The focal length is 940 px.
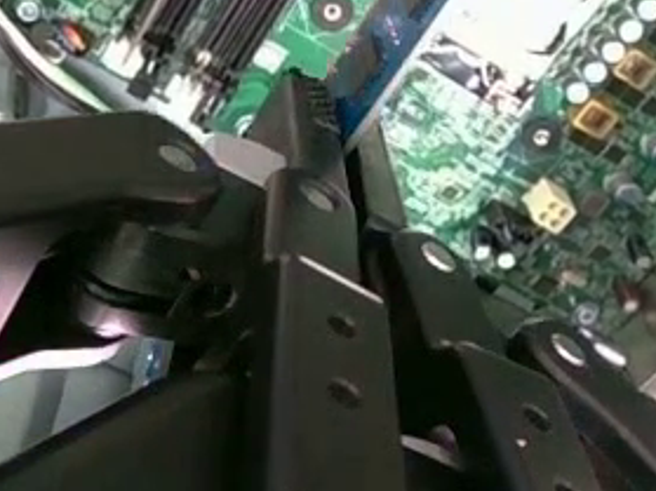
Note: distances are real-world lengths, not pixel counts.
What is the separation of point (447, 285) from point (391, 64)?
0.160ft

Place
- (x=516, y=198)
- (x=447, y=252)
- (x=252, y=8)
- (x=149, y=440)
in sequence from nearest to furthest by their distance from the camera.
(x=149, y=440), (x=447, y=252), (x=252, y=8), (x=516, y=198)

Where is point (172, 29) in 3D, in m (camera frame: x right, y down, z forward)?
(-0.043, -0.060, 0.253)

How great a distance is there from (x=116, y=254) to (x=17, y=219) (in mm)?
18

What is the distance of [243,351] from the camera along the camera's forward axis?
98 millimetres

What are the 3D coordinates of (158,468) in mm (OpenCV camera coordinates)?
(-14, 19, 78)

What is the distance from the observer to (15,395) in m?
0.301

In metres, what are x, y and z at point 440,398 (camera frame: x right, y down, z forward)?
(0.012, 0.017, 0.106)

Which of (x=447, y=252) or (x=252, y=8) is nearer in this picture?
(x=447, y=252)

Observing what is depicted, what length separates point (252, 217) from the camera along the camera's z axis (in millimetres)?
124

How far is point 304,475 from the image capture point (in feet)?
0.245

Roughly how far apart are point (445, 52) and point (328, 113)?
4.45 inches

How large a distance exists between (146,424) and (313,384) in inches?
0.61

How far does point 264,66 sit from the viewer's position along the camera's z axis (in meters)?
0.268

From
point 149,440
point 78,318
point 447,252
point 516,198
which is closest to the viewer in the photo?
point 149,440

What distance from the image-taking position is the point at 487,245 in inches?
11.97

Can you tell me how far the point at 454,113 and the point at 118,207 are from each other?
7.39 inches

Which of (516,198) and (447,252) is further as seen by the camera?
(516,198)

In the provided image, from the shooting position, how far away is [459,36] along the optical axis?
26.0 cm

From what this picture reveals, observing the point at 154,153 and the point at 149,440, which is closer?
the point at 149,440

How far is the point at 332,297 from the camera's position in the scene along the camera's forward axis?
101 mm

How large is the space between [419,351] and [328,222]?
0.84 inches

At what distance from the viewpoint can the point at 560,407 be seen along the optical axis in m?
0.105
